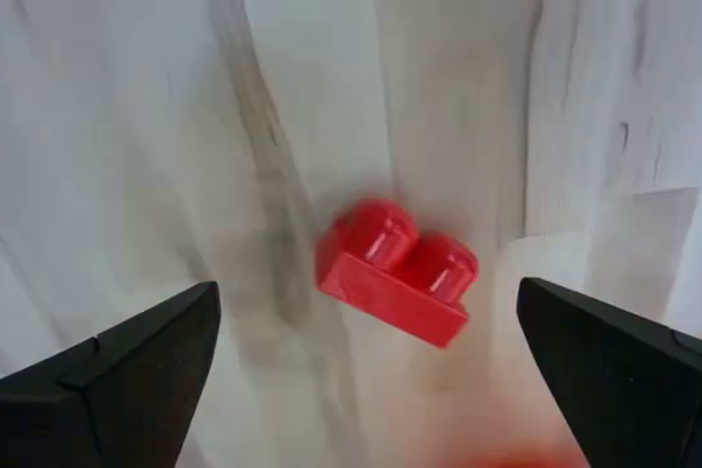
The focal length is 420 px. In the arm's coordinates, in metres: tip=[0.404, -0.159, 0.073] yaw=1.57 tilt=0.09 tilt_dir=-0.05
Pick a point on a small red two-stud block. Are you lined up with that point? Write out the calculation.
Small red two-stud block: at (397, 271)
Spot straight below the gripper: (369, 214)
Offset right in the image ≈ 0.011 m
Offset up in the image ≈ -0.021 m
Image right, in the arm's axes = (cos(yaw), sin(yaw)) = (cos(1.57), sin(1.57)) = (0.001, 1.000)
Image up, in the arm's axes = (-sin(yaw), cos(yaw)) = (-1.000, 0.001)
Move = offset right * image right + offset up * image up = 0.011 * (0.001, 1.000) + (-0.021) * (-1.000, 0.001) = (0.021, 0.011) m
New position = tip + move = (0.404, -0.159) + (0.021, 0.011) = (0.425, -0.148) m
Distance to move = sqrt(0.021^2 + 0.011^2) = 0.024 m
Lined up (within 0.02 m)? 0.024 >= 0.02, so no
